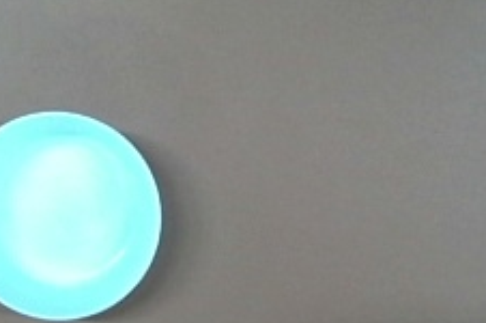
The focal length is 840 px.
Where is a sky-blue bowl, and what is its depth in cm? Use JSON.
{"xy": [56, 216], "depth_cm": 51.4}
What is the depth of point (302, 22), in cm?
49.7
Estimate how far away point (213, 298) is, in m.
0.524
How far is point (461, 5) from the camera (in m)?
0.493
